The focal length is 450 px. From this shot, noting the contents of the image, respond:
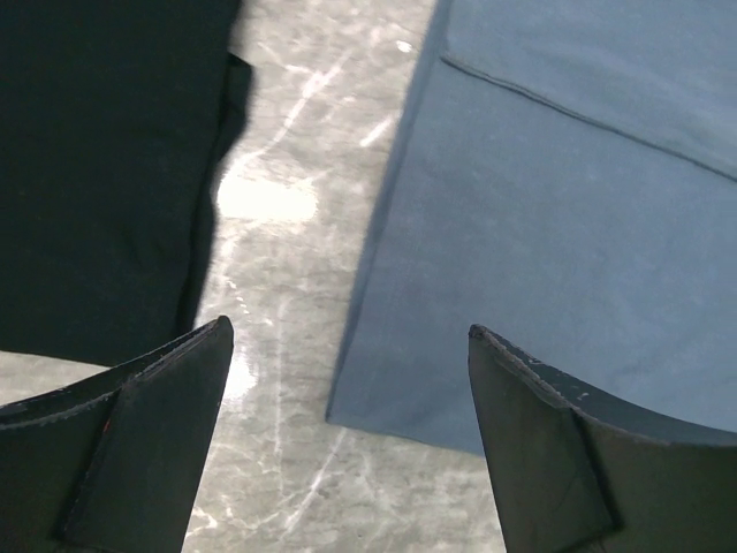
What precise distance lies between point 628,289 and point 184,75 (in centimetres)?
30.5

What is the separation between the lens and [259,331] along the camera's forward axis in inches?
10.79

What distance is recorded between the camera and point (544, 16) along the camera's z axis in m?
0.281

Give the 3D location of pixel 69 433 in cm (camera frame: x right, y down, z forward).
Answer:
(-4.6, 2.4, 6.9)

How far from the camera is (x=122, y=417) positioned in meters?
0.084

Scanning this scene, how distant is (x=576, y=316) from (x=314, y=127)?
0.685 ft

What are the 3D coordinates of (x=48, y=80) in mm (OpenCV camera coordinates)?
(-161, -101, 225)

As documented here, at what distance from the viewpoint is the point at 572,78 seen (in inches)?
11.29

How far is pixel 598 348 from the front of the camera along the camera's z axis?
30.3cm

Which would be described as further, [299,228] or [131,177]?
[299,228]

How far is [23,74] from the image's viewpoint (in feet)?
0.733

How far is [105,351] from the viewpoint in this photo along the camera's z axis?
0.237 m

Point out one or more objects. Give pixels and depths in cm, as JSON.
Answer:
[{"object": "blue shirt", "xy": [553, 230], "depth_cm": 29.4}, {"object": "black shirt", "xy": [105, 173], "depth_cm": 23.3}]

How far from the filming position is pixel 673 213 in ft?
1.006

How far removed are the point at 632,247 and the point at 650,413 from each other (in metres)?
0.262

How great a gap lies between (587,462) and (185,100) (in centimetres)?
24.7

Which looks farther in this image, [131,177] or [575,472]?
[131,177]

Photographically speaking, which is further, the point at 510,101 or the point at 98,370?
the point at 510,101
